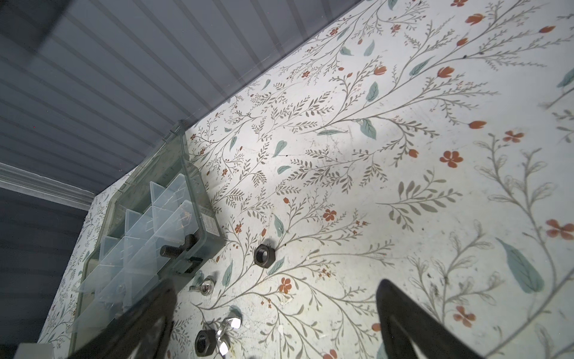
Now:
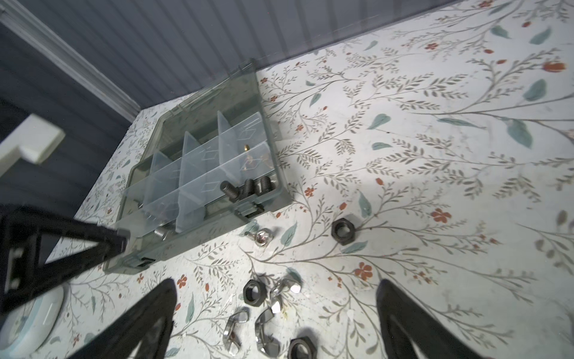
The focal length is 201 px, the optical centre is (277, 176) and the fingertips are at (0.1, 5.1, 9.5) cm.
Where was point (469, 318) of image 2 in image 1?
[358, 295]
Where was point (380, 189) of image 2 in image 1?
[287, 207]
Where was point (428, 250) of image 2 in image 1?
[325, 248]
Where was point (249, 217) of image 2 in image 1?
[191, 271]
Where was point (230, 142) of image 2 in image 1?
[167, 206]
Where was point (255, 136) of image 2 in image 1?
[186, 194]
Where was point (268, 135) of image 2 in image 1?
[192, 191]
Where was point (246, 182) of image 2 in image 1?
[185, 238]
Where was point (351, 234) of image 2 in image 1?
[271, 256]
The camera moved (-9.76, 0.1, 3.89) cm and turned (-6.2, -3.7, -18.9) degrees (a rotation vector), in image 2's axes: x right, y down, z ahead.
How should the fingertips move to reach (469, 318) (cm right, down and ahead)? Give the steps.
Same point in image 1: (358, 295)
Lens distortion: small
Without the rotation = (358, 295) rotated by (6.2, 3.7, 18.9) degrees = (329, 290)
Disparity in x = 329 - 469 = -140 px
Pixels from centre = 329 - 277 = 52 px
Depth = (focal length · move right - pixels from centre · move ahead) / disparity = (201 · (-9.76) - 52 · 3.89) / (-140) = (-1961.76 - 202.28) / (-140) = -2164.04 / (-140) = 15.5 cm
Right of the camera ≈ 14.8 cm
Down from the camera ≈ 10.3 cm
From the fingertips = (right, down, depth) - fingertips = (14.8, 10.3, 15.5) - (0.1, 5.1, 9.5) = (14.7, 5.2, 6.0) cm
Between the fingers? no
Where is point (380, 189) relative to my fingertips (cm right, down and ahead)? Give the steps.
Same point in image 1: (287, 207)
Lens distortion: small
Without the rotation = (287, 207) rotated by (6.2, 3.7, 18.9) degrees = (293, 189)
Disparity in x = 293 - 380 = -87 px
Pixels from centre = 293 - 277 = 16 px
Depth = (focal length · move right - pixels from centre · move ahead) / disparity = (201 · (-9.76) - 16 · 3.89) / (-87) = (-1961.76 - 62.24) / (-87) = -2024 / (-87) = 23.3 cm
Right of the camera = (x - centre x) · depth / focal length = (380 - 277) · 23.3 / 201 = 11.9 cm
Down from the camera = (y - centre y) · depth / focal length = (189 - 176) · 23.3 / 201 = 1.5 cm
From the fingertips = (right, down, depth) - fingertips = (11.9, 1.5, 23.3) - (0.1, 5.1, 9.5) = (11.8, -3.6, 13.8) cm
Between the fingers? no
